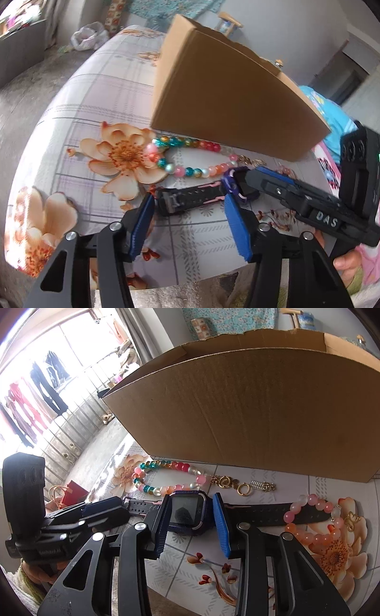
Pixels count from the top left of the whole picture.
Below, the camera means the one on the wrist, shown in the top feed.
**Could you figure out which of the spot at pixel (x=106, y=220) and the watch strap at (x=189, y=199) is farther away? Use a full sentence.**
Out of the spot at pixel (x=106, y=220) and the watch strap at (x=189, y=199), the one further from the camera is the watch strap at (x=189, y=199).

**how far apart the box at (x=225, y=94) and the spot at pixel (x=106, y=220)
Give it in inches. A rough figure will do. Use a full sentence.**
The real-world distance between the box at (x=225, y=94) and the spot at pixel (x=106, y=220) is approximately 6 in.

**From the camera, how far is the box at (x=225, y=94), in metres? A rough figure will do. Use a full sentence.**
In camera coordinates, the box at (x=225, y=94) has a depth of 0.14 m.

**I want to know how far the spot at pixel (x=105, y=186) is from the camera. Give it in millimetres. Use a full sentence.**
Along the camera's viewing axis, the spot at pixel (x=105, y=186) is 108 mm out.

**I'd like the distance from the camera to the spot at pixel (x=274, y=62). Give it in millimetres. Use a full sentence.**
In this image, the depth of the spot at pixel (x=274, y=62) is roughly 1788 mm.

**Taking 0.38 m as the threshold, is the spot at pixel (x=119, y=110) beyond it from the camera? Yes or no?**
No.

